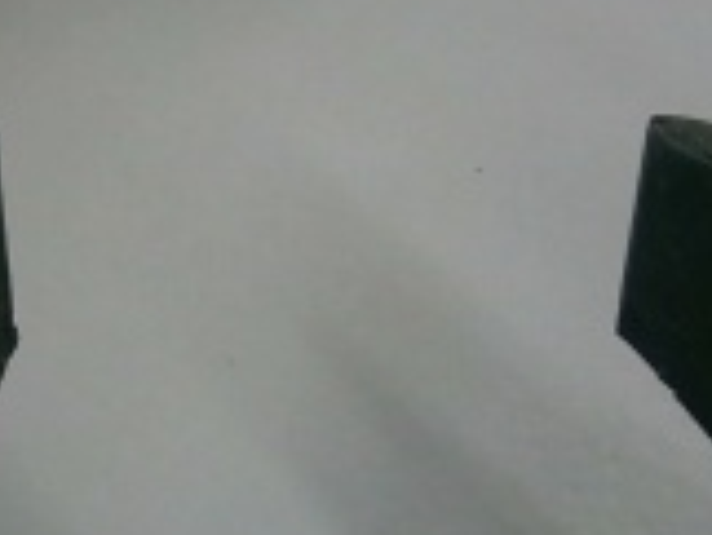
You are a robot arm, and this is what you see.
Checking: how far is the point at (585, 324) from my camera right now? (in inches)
around 7 inches
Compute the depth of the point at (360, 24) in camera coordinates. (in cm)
around 21 centimeters
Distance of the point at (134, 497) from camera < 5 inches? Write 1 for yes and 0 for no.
0
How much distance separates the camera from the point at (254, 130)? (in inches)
around 8 inches
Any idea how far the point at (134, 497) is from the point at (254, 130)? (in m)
around 0.08 meters
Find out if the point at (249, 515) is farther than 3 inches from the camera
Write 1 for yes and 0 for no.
1
